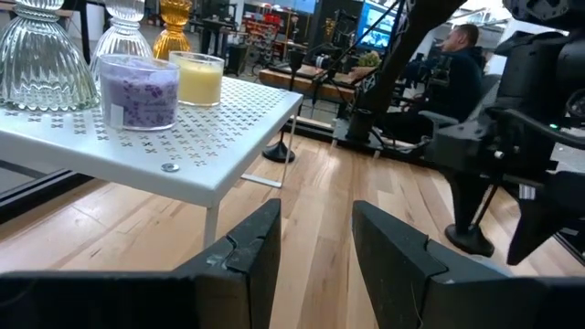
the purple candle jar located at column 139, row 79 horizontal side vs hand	left
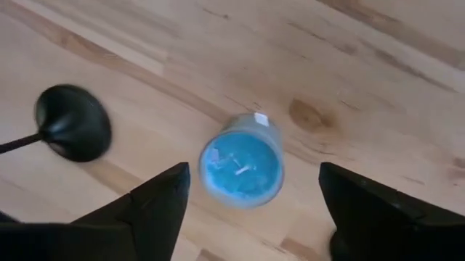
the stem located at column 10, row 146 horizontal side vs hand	left
